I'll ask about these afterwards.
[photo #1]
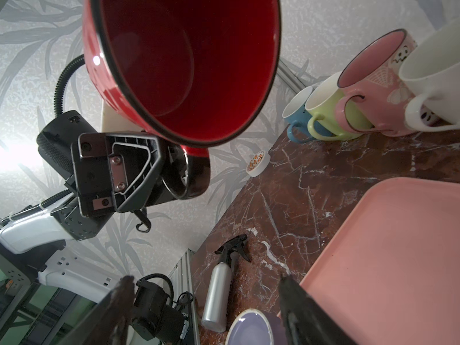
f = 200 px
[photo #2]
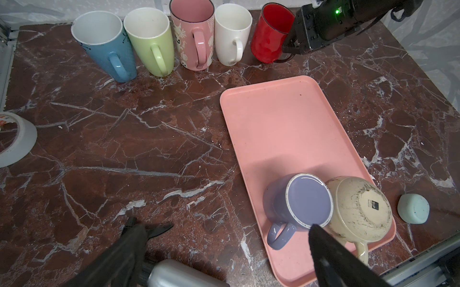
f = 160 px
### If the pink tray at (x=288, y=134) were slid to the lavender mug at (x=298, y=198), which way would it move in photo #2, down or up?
down

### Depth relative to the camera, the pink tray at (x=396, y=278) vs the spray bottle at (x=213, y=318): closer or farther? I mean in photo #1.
closer

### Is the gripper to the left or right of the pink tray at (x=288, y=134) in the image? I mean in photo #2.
left

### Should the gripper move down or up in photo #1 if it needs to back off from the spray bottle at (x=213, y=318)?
up

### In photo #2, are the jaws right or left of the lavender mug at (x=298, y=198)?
left

